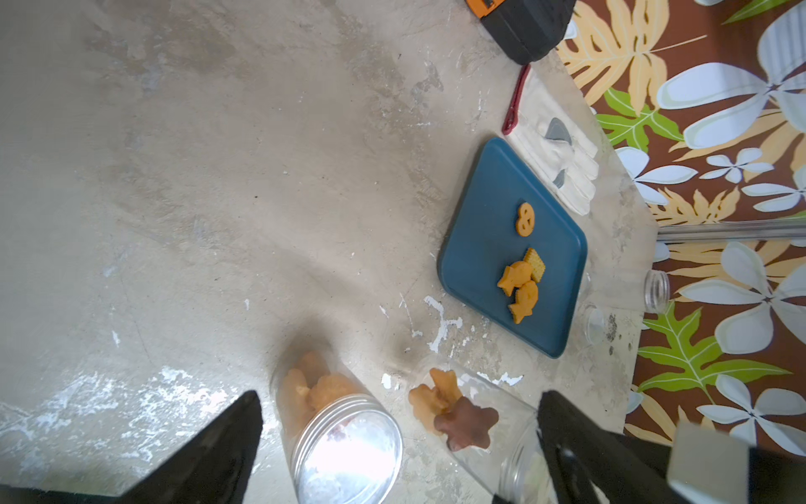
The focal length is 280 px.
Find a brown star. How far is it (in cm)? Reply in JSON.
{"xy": [468, 421], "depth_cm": 22.9}
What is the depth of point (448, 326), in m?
0.358
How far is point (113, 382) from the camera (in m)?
0.196
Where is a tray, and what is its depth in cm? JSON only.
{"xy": [482, 245], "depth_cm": 38.7}
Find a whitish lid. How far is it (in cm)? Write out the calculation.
Location: (348, 452)
Edges: (294, 448), (401, 448)
Span in the image = 401 - 294 = 107 px
Real span ~ 6.5 cm
Distance from the camera = focal length * real span / span in the image = 280 * 6.5 / 107 = 17.0 cm
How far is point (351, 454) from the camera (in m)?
0.159
